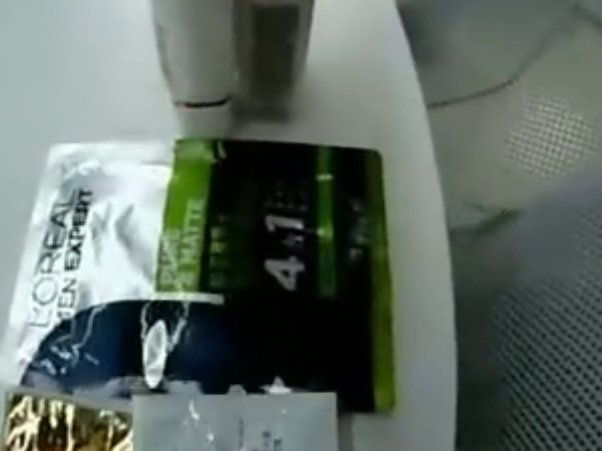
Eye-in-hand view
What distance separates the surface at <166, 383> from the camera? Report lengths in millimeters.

~142 millimeters

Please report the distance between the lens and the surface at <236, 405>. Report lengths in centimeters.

~12.0 centimeters

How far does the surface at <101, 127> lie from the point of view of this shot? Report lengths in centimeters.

~19.5 centimeters

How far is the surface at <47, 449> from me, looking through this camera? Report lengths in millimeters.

~124 millimeters

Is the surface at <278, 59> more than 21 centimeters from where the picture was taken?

no

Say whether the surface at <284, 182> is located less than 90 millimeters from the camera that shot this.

no

